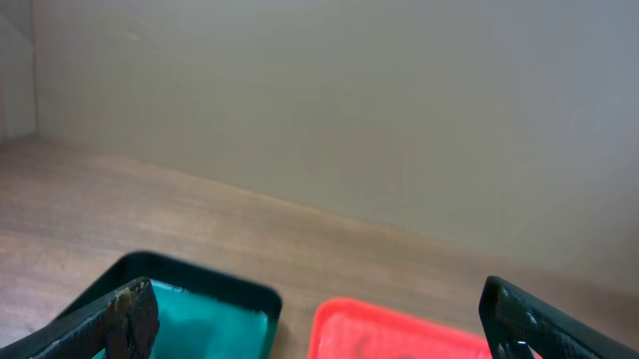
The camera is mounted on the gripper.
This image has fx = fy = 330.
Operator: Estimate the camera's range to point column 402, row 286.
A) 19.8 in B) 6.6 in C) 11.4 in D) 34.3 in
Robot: A
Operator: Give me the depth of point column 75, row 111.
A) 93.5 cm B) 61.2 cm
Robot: B
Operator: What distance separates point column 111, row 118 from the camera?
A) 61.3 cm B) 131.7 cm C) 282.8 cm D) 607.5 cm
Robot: A
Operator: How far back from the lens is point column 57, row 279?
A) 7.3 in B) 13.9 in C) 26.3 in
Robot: B
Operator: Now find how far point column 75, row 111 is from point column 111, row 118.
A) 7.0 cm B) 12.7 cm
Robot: A
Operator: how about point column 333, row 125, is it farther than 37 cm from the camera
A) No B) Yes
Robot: B
